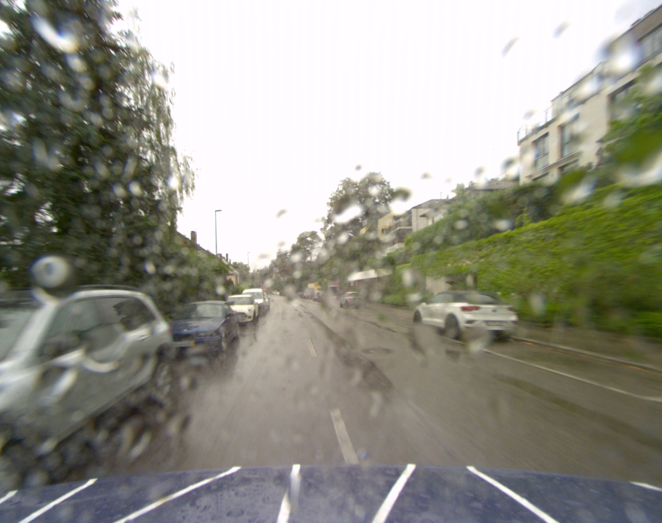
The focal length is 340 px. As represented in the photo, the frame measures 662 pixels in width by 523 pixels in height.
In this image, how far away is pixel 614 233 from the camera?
40.5ft

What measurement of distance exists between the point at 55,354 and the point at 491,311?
10.2 m

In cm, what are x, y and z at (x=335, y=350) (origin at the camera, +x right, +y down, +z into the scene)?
(8, 243, 905)

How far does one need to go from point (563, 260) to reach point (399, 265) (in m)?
20.2

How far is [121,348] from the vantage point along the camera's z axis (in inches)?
142

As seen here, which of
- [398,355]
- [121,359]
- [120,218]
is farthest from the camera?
[120,218]

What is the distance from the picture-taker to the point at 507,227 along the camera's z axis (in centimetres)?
1869

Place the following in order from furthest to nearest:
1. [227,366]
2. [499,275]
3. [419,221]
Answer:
[419,221], [499,275], [227,366]

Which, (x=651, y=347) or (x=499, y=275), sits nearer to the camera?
(x=651, y=347)

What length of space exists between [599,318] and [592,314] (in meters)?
0.40

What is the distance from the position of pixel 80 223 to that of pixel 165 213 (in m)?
2.88

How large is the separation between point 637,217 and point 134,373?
14162 mm

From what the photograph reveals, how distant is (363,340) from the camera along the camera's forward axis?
35.7 feet

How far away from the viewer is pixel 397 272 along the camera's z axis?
3500cm

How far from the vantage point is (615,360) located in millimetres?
9933

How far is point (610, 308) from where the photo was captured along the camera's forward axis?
991cm

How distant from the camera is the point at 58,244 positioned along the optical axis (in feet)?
28.5

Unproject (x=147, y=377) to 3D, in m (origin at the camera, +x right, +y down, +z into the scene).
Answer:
(-2.36, 1.49, 4.00)

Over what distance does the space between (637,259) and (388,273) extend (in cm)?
2408

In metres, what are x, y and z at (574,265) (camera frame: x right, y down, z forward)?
(9.10, 0.23, 13.98)

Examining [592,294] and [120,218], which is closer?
[592,294]

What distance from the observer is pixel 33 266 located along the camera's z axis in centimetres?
836

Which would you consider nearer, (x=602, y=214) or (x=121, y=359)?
(x=121, y=359)
